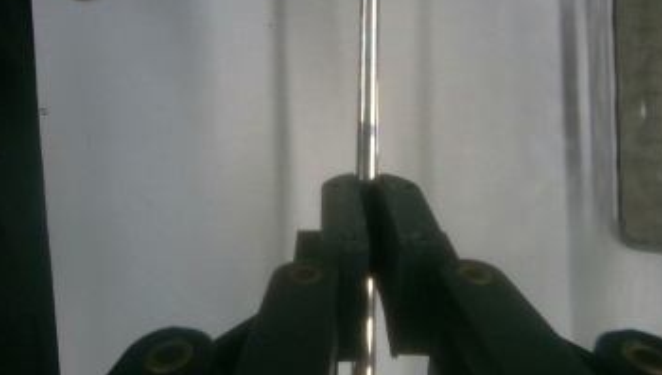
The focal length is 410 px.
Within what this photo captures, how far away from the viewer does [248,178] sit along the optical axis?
168 mm

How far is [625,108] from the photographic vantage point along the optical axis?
17.8 cm

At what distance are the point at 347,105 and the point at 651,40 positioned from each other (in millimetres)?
125

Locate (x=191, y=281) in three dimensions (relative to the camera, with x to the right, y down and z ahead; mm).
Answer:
(-56, 38, 167)

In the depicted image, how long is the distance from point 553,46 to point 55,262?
8.98 inches

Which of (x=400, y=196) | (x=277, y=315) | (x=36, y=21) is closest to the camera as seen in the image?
(x=277, y=315)

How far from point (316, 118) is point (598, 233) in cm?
13.9

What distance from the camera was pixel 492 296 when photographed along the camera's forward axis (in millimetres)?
65

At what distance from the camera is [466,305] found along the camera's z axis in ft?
0.206

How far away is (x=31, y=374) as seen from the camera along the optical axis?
17.7 cm

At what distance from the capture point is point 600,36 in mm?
184

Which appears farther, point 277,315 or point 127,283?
point 127,283

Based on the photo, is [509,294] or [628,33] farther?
[628,33]

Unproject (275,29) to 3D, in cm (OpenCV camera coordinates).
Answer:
(-2.3, -6.5, 16.8)

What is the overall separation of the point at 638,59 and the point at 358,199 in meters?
0.156

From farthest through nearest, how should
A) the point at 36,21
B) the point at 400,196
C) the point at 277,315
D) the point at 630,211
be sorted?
the point at 630,211 > the point at 36,21 > the point at 400,196 > the point at 277,315

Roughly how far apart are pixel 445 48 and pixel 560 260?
0.355 ft

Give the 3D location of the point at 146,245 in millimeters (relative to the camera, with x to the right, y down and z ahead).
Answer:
(-74, 23, 165)

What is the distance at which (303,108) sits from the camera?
0.558ft

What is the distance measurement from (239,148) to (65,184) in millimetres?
69

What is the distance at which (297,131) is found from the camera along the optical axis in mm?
170

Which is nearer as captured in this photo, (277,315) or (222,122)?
(277,315)

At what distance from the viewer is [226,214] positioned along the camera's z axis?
16.8 centimetres
